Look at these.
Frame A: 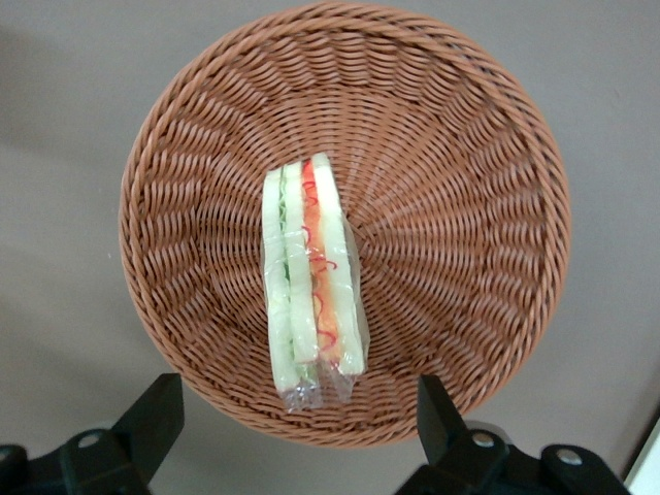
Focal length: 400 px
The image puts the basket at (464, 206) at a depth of 288 mm.
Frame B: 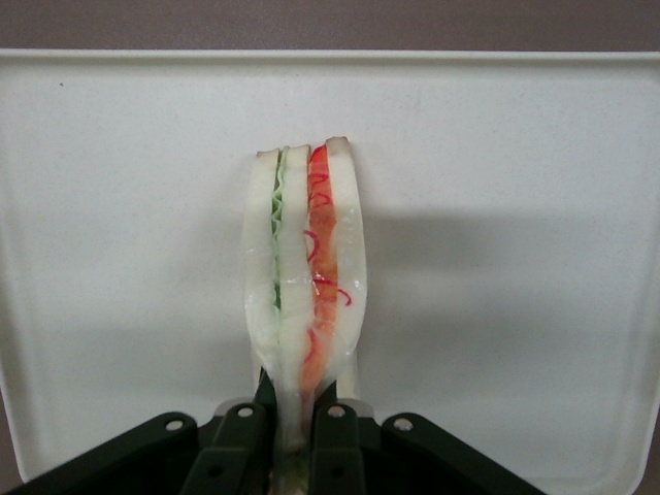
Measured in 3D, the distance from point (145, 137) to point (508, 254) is 202 mm.
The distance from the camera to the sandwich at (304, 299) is 146 mm.
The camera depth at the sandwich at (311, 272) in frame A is 220 mm.
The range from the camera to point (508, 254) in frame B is 218 mm.
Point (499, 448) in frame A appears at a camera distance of 100 mm.
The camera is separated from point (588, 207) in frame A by 297 mm.
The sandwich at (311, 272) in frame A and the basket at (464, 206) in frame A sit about 134 mm from each other.
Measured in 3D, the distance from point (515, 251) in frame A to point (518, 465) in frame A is 196 mm.
